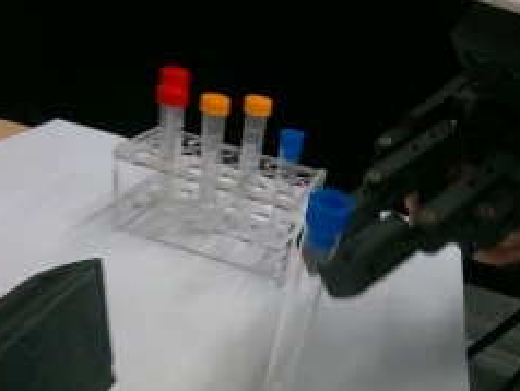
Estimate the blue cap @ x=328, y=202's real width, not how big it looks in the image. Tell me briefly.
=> For the blue cap @ x=328, y=202, the width is 1.5 centimeters.
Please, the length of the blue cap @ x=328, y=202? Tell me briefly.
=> The object referred to as the blue cap @ x=328, y=202 is roughly 2.5 centimeters long.
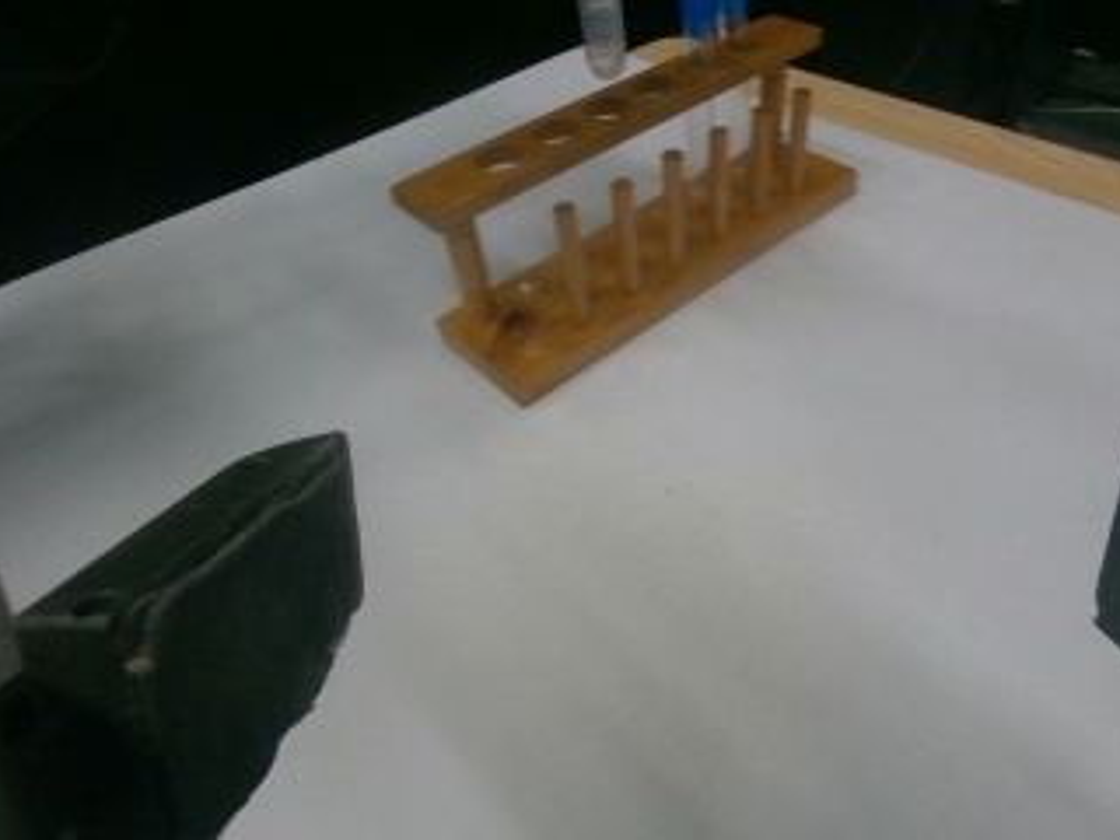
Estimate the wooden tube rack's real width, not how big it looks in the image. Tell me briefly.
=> For the wooden tube rack, the width is 10.3 centimeters.
